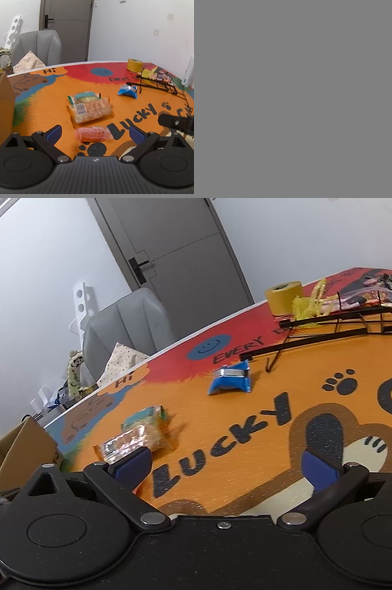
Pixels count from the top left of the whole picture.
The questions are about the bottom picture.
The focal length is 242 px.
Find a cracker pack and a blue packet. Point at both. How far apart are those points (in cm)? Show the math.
Cracker pack: pixel (131, 442), depth: about 26.3 cm
Blue packet: pixel (230, 380), depth: about 30.3 cm
Gap across the image: about 13.8 cm
Depth gap = 30.3 - 26.3 = 4.0 cm
Straight-line distance = sqrt(gap across the image^2 + depth gap^2) = sqrt(13.8^2 + 4.0^2) = 14.4 cm
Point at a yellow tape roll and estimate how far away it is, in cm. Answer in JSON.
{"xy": [283, 297], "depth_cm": 42.8}
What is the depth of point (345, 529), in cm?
4.8
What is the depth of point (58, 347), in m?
1.707
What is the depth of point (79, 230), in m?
1.326
